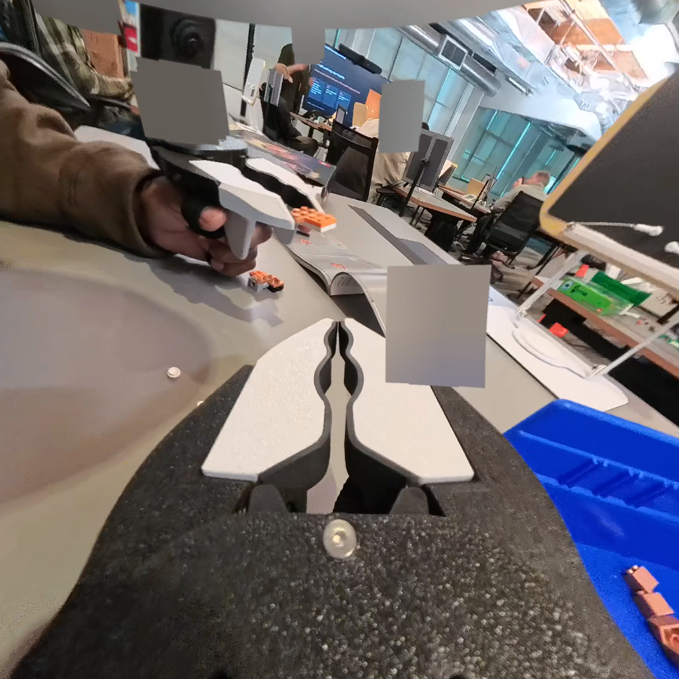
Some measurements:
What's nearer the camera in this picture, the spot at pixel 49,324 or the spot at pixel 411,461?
spot at pixel 411,461
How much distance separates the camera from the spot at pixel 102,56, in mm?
1880
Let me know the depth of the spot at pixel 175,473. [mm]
63
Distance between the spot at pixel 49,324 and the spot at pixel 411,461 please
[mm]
257
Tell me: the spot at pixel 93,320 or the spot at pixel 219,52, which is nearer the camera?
spot at pixel 93,320
